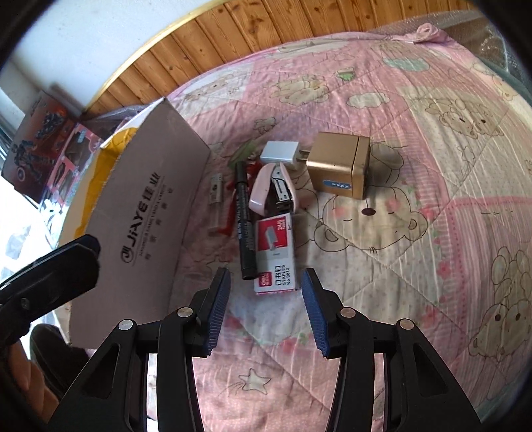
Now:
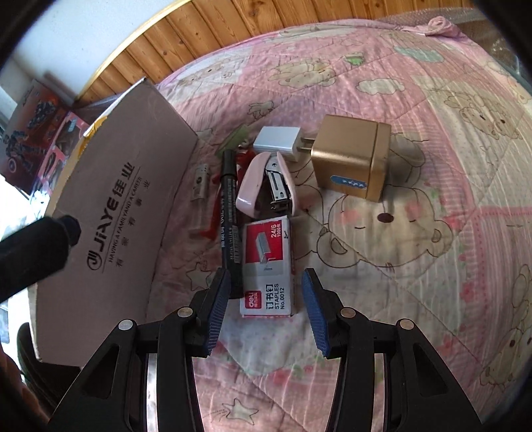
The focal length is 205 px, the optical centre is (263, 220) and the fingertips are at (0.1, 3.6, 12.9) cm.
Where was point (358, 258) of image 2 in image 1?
[347, 244]
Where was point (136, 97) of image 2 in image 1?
[157, 115]
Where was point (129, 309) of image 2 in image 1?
[155, 298]
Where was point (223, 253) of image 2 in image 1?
[240, 243]
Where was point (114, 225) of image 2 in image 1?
[144, 225]
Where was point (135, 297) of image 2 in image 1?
[160, 288]
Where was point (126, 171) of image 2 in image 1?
[153, 179]
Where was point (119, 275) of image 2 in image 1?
[148, 268]
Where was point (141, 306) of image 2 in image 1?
[165, 295]
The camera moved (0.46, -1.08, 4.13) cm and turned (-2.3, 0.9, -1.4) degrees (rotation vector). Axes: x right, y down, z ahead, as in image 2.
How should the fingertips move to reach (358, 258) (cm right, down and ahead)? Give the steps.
In image 1: (347, 244)
Lens distortion: too large to triangulate
Depth ≈ 13.1 cm
Right of the camera ≈ 6.6 cm
Down from the camera ≈ 2.7 cm
Offset = (right, down, depth) - fingertips = (6.6, 2.7, 13.1) - (0.1, 3.6, 12.9) = (6.5, -0.9, 0.2) cm
Between the fingers? no
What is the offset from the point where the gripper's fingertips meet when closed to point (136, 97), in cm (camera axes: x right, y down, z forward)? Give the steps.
In image 1: (157, 115)
Lens distortion: too large to triangulate
Depth ≈ 16.2 cm
Right of the camera ≈ -13.9 cm
Down from the camera ≈ -13.4 cm
Offset = (right, down, depth) - fingertips = (-13.9, -13.4, 16.2) - (0.1, 3.6, 12.9) = (-14.0, -17.0, 3.3) cm
Between the fingers? no
